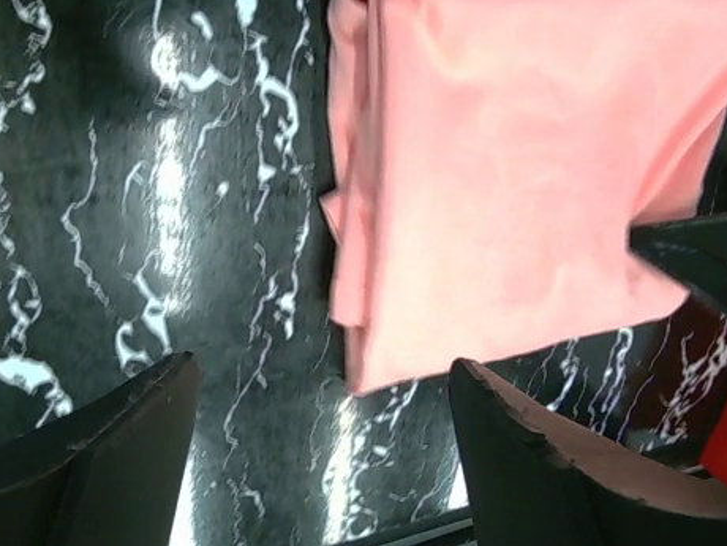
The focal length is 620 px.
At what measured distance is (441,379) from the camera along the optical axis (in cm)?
39.5

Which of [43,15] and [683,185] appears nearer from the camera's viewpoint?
[43,15]

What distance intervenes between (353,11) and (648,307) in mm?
259

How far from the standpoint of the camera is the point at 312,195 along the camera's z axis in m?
0.30

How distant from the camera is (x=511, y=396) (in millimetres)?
114

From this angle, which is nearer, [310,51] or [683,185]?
[310,51]

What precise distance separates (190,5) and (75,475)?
8.22 inches

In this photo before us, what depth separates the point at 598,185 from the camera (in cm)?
34.2

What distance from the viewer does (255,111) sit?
0.27 meters

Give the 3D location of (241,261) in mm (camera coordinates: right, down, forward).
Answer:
(-59, -5, 293)

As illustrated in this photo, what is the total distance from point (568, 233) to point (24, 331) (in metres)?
0.28

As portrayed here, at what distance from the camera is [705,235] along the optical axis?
0.34 meters

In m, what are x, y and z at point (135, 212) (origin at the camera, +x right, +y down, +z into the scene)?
(-0.098, -0.026, 0.260)

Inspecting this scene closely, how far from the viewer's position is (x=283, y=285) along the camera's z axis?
1.019ft

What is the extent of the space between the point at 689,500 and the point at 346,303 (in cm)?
24.9

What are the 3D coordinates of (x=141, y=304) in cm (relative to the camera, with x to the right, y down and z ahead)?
(-10.3, 1.5, 27.9)

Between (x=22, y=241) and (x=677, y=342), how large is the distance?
0.47 m

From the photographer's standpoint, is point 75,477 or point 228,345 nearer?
point 75,477

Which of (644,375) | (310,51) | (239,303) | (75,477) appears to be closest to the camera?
(75,477)

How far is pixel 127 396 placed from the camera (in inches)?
4.19

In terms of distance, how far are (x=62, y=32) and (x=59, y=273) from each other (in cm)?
9.7

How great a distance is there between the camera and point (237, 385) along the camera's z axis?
1.062ft

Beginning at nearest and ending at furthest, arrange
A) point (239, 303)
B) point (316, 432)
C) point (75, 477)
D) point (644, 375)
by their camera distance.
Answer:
1. point (75, 477)
2. point (239, 303)
3. point (316, 432)
4. point (644, 375)
